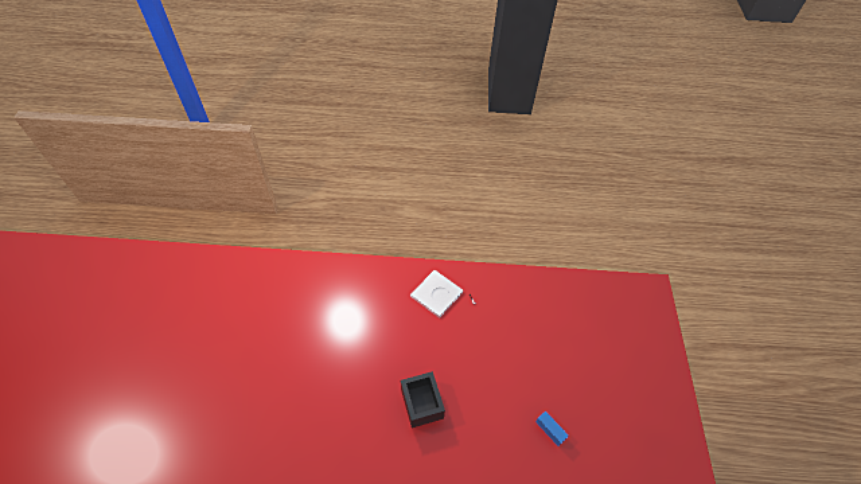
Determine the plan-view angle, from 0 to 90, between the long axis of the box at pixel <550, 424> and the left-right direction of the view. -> 50 deg
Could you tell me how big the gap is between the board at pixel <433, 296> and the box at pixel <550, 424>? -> 280 mm
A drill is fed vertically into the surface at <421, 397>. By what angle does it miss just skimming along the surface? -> 90 deg
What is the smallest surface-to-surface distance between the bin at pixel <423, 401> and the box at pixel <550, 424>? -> 172 mm
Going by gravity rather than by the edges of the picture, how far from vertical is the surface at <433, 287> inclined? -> 84 deg
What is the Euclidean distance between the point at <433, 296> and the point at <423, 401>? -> 231 mm
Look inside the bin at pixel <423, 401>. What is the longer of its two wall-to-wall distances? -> 60 mm
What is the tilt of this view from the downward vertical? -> 35 deg
